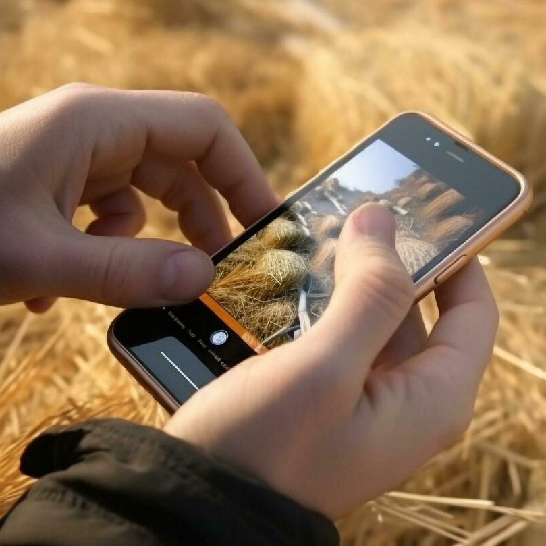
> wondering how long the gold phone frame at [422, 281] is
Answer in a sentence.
It measures roughly 142 millimeters.
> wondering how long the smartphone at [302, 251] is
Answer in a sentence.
It measures roughly 143 millimeters.
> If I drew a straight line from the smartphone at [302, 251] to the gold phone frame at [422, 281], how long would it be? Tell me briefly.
Around 47 millimeters, point to point.
